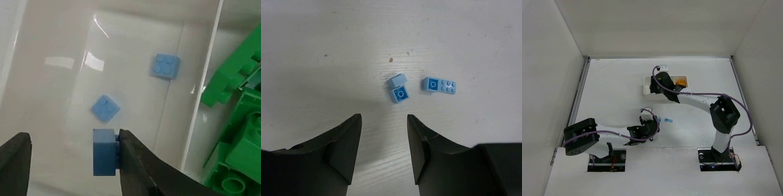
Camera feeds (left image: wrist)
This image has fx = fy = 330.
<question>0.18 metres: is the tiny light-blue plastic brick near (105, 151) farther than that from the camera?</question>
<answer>No.</answer>
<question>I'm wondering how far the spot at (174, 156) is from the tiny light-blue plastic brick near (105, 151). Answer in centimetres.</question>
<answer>11.7</answer>
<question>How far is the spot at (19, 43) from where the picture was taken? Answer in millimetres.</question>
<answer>186</answer>
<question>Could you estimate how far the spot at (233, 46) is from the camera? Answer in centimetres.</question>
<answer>25.1</answer>
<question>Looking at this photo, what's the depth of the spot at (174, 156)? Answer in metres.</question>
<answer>0.251</answer>
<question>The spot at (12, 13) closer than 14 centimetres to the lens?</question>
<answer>No.</answer>
